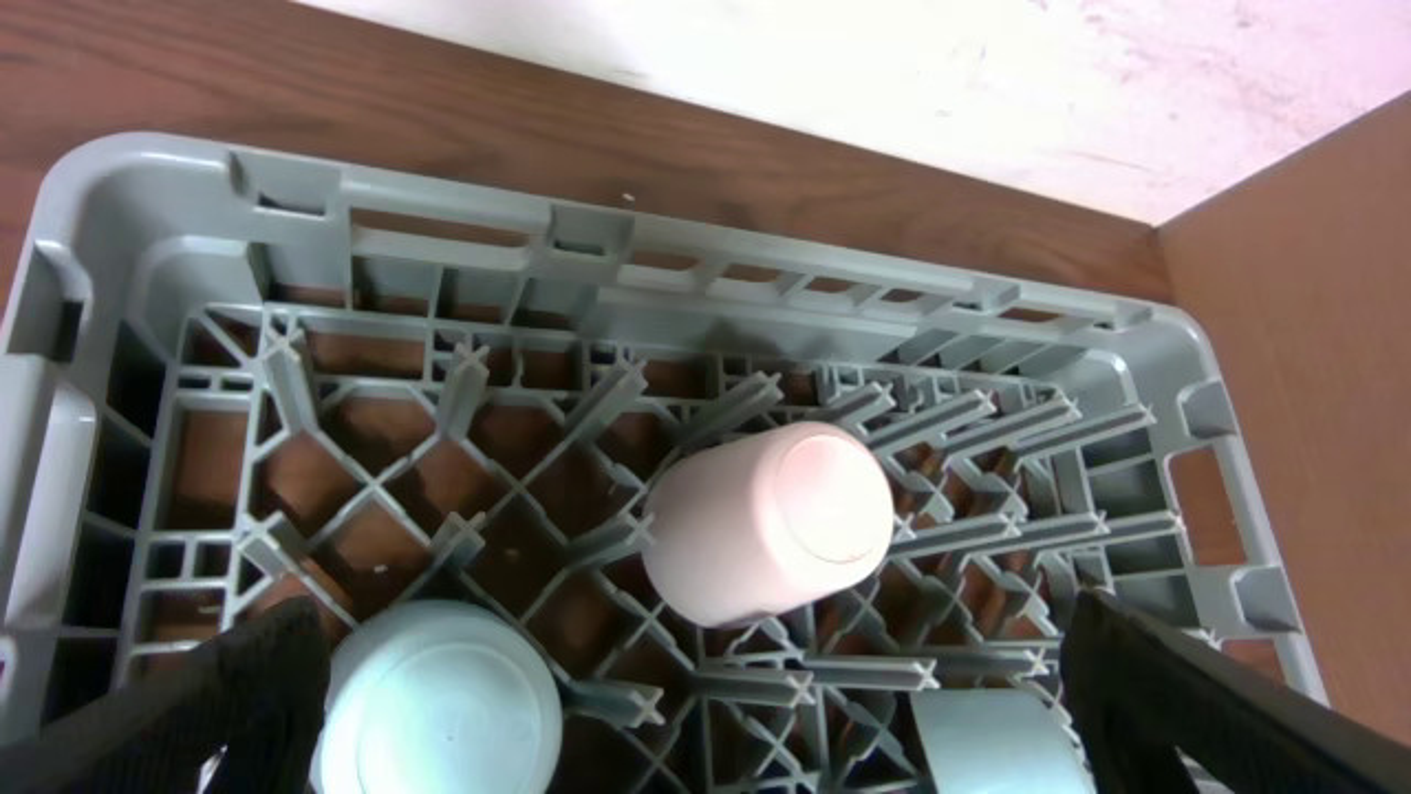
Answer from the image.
<question>Would the test x < width / 2 evaluate to true for the light blue cup located at x=442, y=706?</question>
<answer>yes</answer>
<question>Copying the photo's arrangement of the pinkish-white cup located at x=770, y=519 and the light blue cup located at x=442, y=706 onto a shelf, which side would the pinkish-white cup located at x=770, y=519 occupy, left or right?</question>
<answer>right</answer>
<question>Counting pixel rows from the top of the image, which of the light blue cup located at x=442, y=706 or the pinkish-white cup located at x=770, y=519 has the lower row index?</question>
<answer>the pinkish-white cup</answer>
